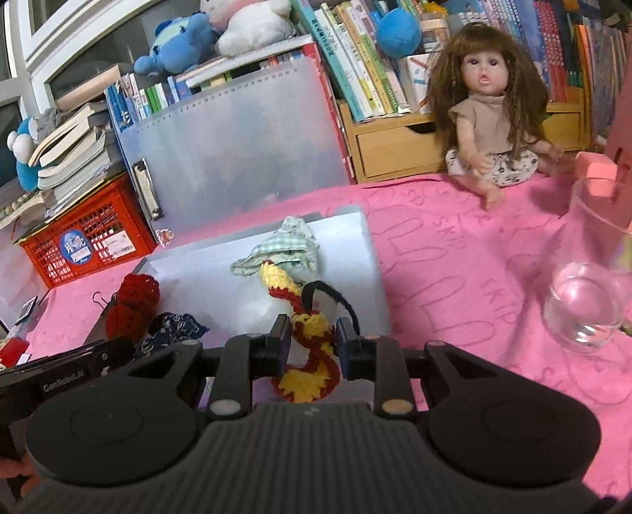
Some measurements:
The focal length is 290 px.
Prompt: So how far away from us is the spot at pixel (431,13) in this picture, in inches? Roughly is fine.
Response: 13 inches

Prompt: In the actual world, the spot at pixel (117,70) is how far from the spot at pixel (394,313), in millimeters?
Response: 547 millimeters

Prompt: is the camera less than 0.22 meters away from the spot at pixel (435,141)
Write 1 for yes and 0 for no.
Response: 0

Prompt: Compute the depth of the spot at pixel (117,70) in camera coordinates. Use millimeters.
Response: 348 millimeters

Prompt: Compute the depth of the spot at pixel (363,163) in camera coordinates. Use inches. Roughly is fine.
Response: 17 inches

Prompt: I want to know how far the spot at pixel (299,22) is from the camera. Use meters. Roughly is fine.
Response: 0.37 meters

